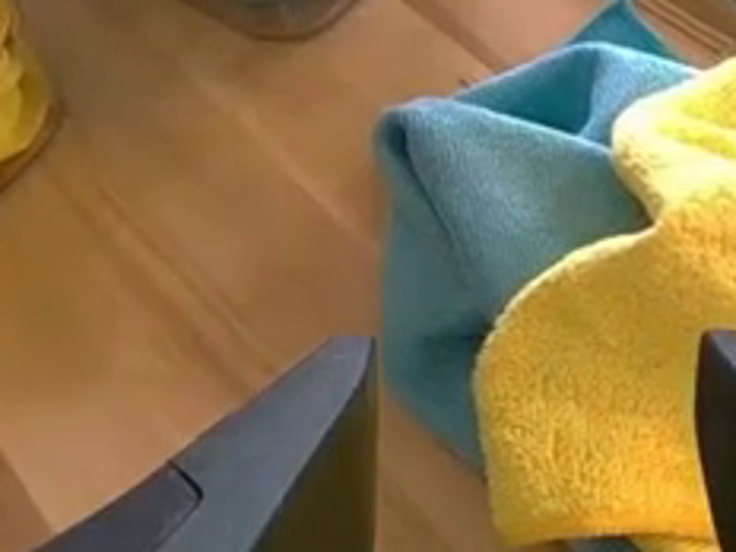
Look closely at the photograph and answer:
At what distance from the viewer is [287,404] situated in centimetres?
8.7

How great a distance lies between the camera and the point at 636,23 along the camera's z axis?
38.9 centimetres

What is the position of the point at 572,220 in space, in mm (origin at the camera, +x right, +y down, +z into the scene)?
(61, -17, 301)

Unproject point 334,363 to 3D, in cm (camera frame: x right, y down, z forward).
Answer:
(-0.3, 0.8, 9.6)

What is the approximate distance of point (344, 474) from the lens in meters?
0.085

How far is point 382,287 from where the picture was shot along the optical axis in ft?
1.116

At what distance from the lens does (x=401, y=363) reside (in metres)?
0.331

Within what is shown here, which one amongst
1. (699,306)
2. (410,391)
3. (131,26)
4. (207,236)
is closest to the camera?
(699,306)

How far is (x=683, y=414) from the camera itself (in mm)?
269

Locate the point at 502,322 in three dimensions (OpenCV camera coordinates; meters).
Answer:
(0.038, 0.012, 0.285)

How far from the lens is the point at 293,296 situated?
1.194 feet

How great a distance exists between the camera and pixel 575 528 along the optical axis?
26.4 cm

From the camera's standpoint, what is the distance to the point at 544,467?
0.270m

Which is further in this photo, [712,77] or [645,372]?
[712,77]

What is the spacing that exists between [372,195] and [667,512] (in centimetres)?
16.7

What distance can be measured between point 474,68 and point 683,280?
0.578 feet

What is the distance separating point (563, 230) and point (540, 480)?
74mm

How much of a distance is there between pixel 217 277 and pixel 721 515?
0.291 m

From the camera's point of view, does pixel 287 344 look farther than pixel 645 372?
Yes

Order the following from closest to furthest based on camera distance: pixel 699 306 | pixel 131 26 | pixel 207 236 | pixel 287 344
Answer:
pixel 699 306 < pixel 287 344 < pixel 207 236 < pixel 131 26

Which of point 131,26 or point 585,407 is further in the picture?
point 131,26

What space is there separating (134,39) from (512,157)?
208mm

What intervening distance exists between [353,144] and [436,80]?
4.3 centimetres
